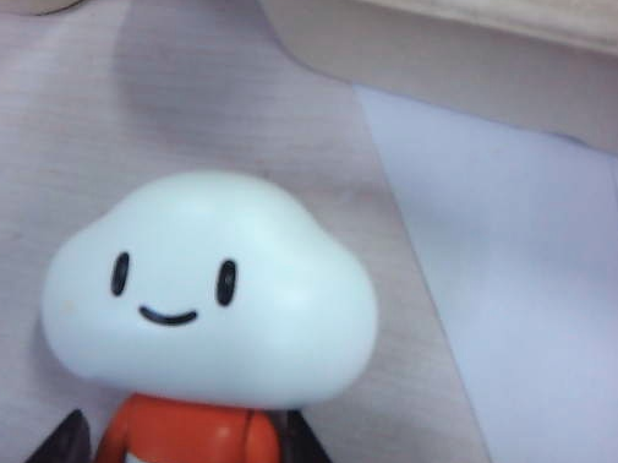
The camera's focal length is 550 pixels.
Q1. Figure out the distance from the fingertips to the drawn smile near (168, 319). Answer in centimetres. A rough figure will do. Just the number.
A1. 2

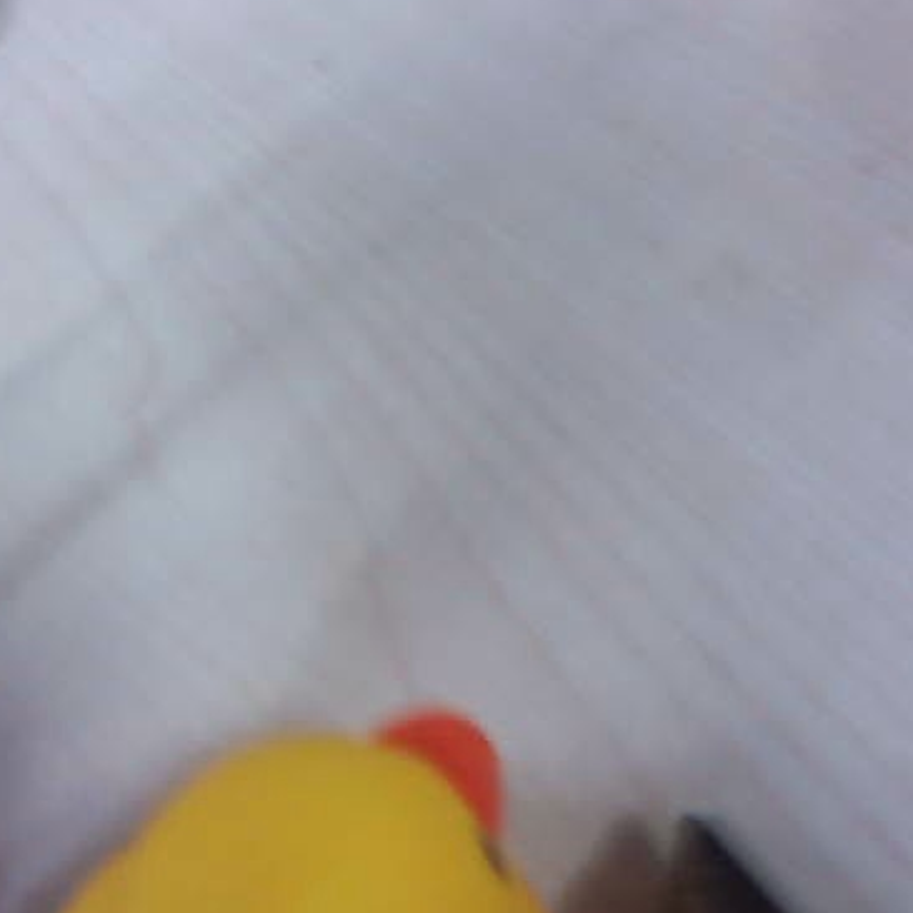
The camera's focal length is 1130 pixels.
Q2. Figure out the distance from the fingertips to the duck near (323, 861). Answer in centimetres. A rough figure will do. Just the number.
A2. 2

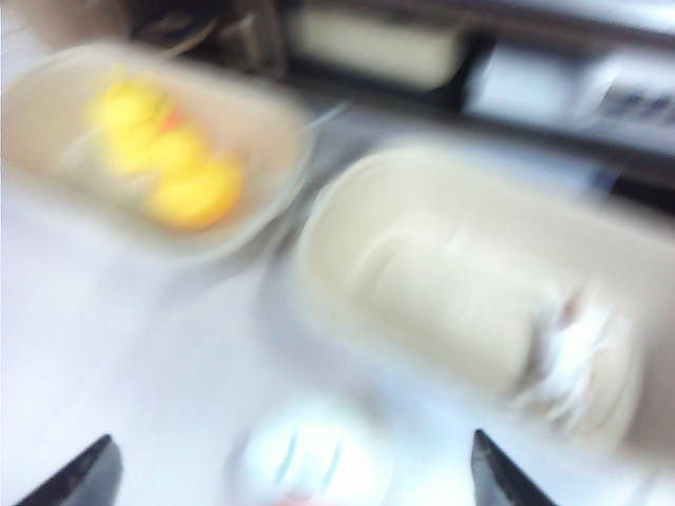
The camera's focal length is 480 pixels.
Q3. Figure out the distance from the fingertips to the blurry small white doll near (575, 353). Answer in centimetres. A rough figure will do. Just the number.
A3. 18

